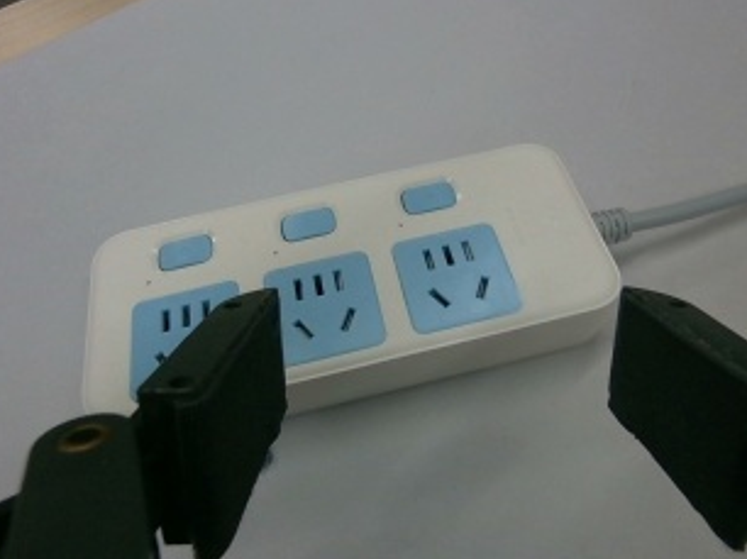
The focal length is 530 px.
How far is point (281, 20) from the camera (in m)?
0.291
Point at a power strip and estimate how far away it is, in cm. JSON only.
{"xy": [438, 267], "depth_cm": 16.9}
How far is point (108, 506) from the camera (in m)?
0.055
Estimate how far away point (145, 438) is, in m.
0.068
